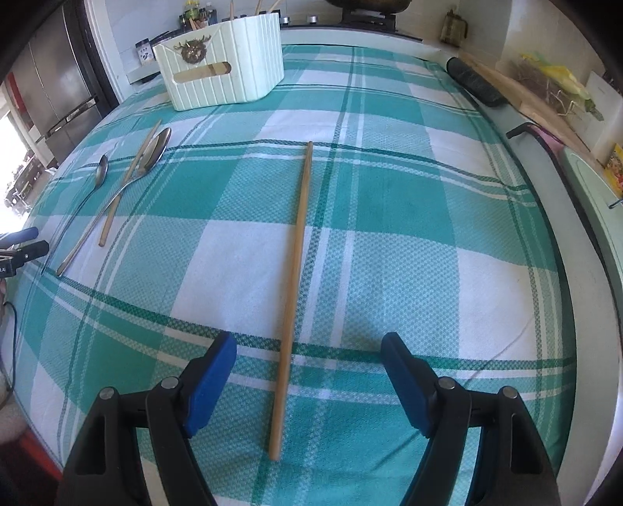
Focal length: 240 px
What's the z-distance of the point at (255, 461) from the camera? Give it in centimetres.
It's roughly 9.2 cm from the lens.
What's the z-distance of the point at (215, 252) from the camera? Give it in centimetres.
It's roughly 15.0 cm from the lens.
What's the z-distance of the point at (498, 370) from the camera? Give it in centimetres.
It's roughly 10.4 cm from the lens.
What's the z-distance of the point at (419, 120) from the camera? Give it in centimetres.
It's roughly 22.0 cm from the lens.
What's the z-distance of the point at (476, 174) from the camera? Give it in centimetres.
It's roughly 17.7 cm from the lens.
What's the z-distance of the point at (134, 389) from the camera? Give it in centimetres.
It's roughly 10.8 cm from the lens.
